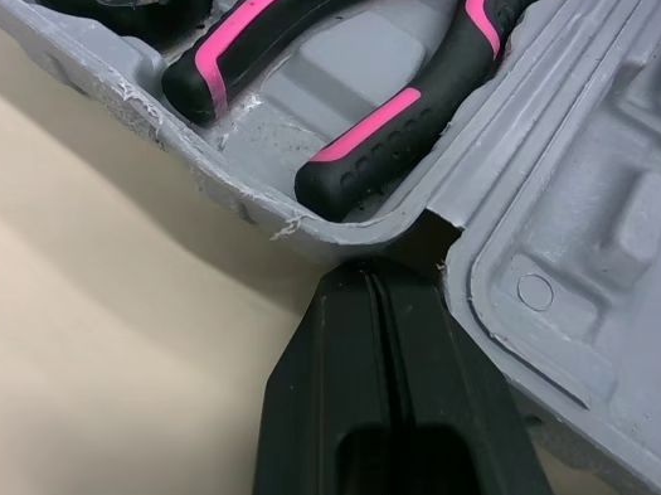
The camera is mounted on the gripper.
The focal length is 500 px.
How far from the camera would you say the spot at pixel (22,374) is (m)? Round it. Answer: 0.09 m
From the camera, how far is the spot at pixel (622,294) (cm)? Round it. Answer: 10 cm
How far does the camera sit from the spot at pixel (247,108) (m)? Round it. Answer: 0.11 m
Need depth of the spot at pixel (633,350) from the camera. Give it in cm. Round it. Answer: 9 cm
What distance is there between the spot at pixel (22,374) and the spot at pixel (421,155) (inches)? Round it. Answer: 3 in
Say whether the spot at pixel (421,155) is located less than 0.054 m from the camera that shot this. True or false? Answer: false
